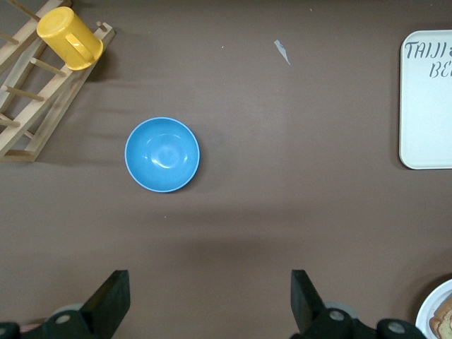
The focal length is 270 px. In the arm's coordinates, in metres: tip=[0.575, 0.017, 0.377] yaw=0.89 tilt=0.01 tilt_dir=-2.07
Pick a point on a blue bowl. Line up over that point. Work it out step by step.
Blue bowl: at (162, 155)
Where the gripper would land: (226, 186)
Offset right in the image ≈ -0.122 m
Offset up in the image ≈ 0.065 m
Image right, in the arm's axes = (cos(yaw), sin(yaw)) = (cos(0.89), sin(0.89)) = (0.629, 0.777)
Image up, in the arm's axes = (-sin(yaw), cos(yaw)) = (-0.777, 0.629)
Move = offset right × image right + offset up × image up = -0.122 × (0.629, 0.777) + 0.065 × (-0.777, 0.629) = (-0.127, -0.054) m
Goal = tip + move = (0.575, 0.017) + (-0.127, -0.054) = (0.448, -0.037) m
Distance to move = √((-0.127)² + (-0.054)²) = 0.138 m
Already lined up (within 0.02 m)? 0.138 ≥ 0.02, so no
